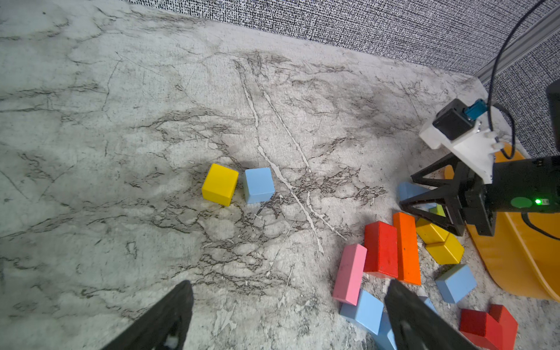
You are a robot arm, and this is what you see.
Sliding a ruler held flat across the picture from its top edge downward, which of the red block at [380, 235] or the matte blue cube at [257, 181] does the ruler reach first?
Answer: the matte blue cube
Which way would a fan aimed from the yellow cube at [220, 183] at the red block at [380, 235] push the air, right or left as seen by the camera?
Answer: right
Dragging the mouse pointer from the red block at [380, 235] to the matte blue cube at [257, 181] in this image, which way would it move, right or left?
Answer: left
